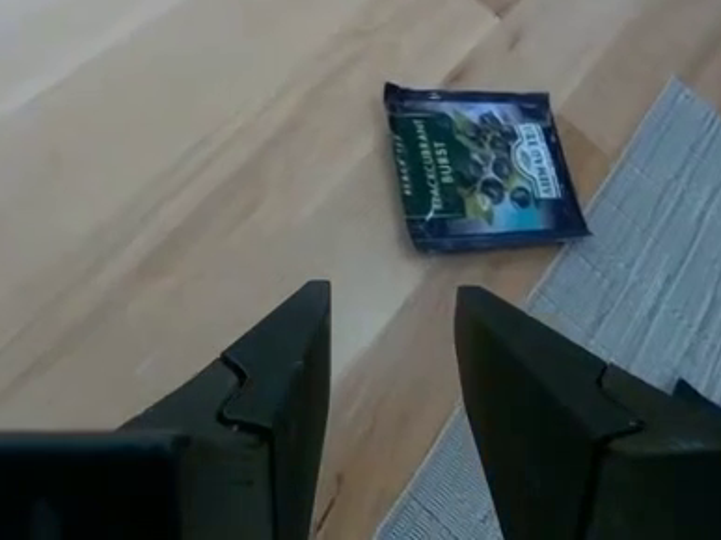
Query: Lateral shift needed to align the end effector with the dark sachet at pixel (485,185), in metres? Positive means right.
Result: +0.039
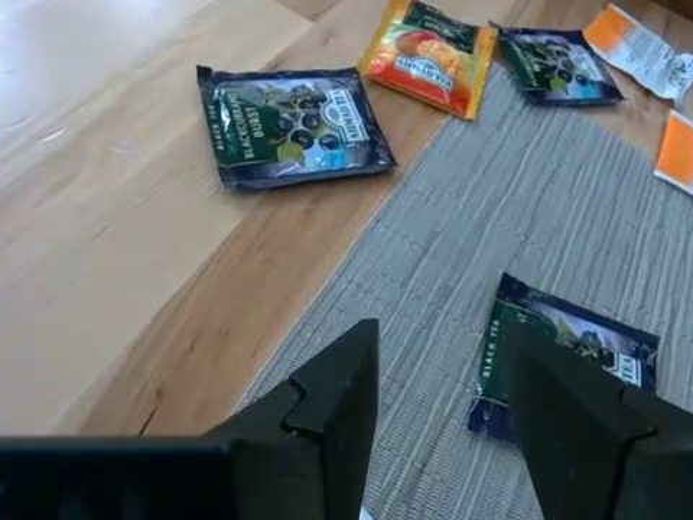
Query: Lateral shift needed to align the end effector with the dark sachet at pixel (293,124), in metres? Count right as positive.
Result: -0.060
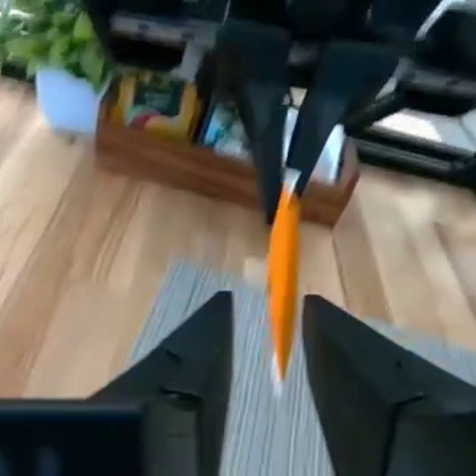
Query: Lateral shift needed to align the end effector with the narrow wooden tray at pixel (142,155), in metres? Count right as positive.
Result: -0.099
